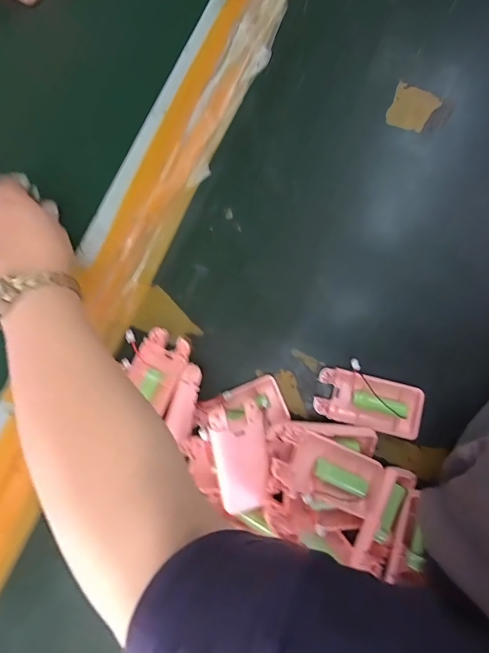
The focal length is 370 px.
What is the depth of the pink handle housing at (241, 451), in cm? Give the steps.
Edge pixels: (222, 406), (245, 513)
Actual size ≈ 9.1 cm
Size in the image = √((245 - 222)² + (513 - 406)²) = 109 px
Distance from the camera = focal length × actual size / size in the image = 370 × 9.1 / 109 = 30.9 cm
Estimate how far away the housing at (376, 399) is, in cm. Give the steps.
Edge pixels: (313, 397), (420, 424)
Actual size ≈ 10.3 cm
Size in the image = √((420 - 313)² + (424 - 397)²) = 110 px
Distance from the camera = focal length × actual size / size in the image = 370 × 10.3 / 110 = 34.6 cm
